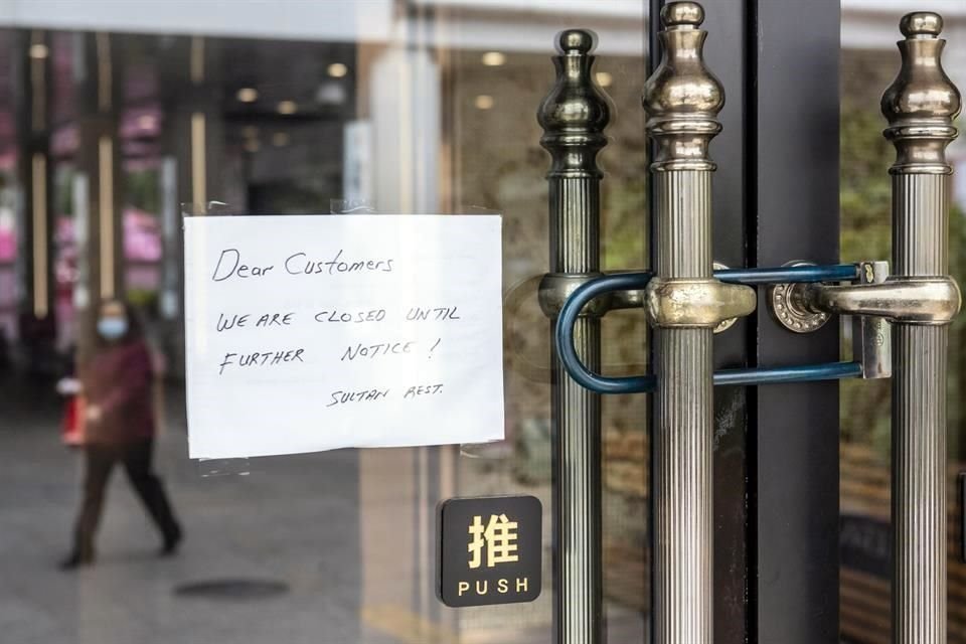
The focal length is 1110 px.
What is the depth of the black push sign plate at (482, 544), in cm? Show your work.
Edges: (489, 497), (489, 605)
Actual size ~ 8.2 cm
Size in pixels = 605 - 497 = 108 px
Distance = focal length * actual size / size in pixels = 1110 * 8.2 / 108 = 84.3 cm
